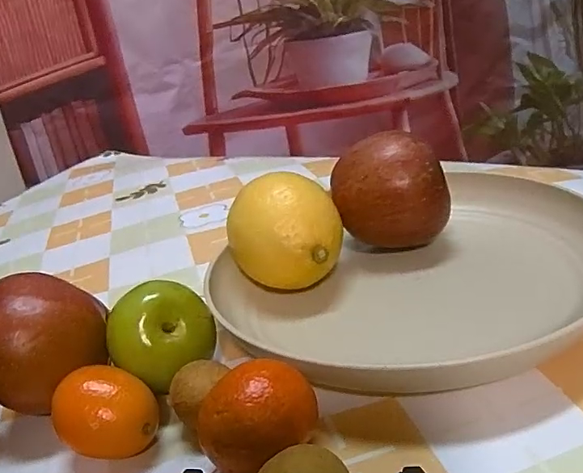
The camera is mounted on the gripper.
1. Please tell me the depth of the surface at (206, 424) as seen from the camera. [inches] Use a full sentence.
The range from the camera to the surface at (206, 424) is 7.2 inches.
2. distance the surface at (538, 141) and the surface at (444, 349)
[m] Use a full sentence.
The Euclidean distance from the surface at (538, 141) to the surface at (444, 349) measures 0.955 metres.
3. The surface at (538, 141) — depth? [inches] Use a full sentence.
Looking through the camera, the surface at (538, 141) is about 42.0 inches away.
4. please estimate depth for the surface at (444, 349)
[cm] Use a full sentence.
Seen from the camera, the surface at (444, 349) lies at a depth of 23.1 centimetres.
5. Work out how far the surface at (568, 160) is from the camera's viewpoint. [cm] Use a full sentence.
From the lens, the surface at (568, 160) is about 108.8 centimetres away.
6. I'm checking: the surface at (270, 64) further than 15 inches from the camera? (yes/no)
Yes
